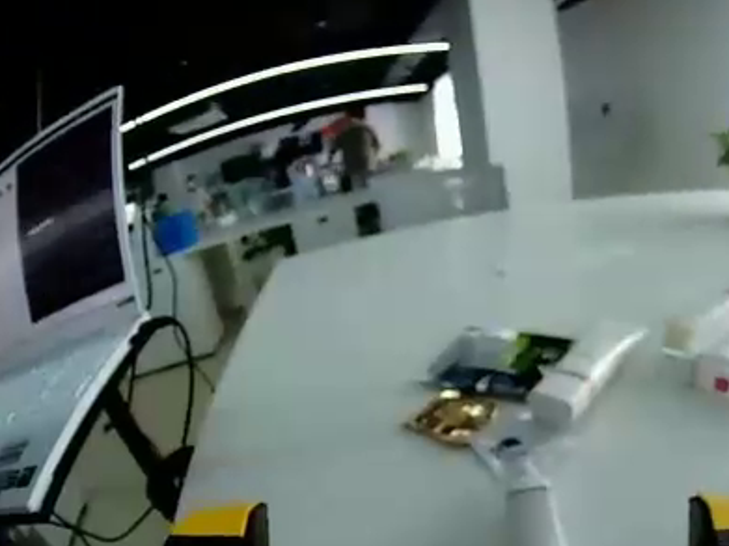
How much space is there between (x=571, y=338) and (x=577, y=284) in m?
0.169

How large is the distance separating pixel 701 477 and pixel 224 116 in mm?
5148

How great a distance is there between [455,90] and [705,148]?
1.891m

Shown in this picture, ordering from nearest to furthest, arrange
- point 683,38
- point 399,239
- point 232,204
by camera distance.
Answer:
point 399,239
point 683,38
point 232,204

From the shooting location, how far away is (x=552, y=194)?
2.743m

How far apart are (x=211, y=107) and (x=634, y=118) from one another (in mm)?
4444

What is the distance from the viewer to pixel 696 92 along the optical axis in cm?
177.5

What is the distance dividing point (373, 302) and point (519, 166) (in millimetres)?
2444

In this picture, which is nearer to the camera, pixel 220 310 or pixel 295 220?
pixel 295 220

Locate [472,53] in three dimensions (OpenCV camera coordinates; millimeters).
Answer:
(650, -1589, 2429)

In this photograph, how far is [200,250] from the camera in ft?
8.617

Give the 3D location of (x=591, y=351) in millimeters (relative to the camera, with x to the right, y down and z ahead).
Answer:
(198, 66, 300)

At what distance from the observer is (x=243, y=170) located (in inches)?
189.77

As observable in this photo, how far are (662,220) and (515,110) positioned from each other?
201.7 cm

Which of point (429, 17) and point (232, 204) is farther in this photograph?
point (232, 204)

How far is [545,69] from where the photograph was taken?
7.903 ft

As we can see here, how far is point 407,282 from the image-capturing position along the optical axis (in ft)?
2.245

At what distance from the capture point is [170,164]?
4.674 meters

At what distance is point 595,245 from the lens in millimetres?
675

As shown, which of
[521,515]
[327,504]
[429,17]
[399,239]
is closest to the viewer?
[521,515]

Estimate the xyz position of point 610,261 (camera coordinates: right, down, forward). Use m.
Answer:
(0.408, -0.031, 0.573)

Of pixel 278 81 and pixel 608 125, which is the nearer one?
pixel 608 125

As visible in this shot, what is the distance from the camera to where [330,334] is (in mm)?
539
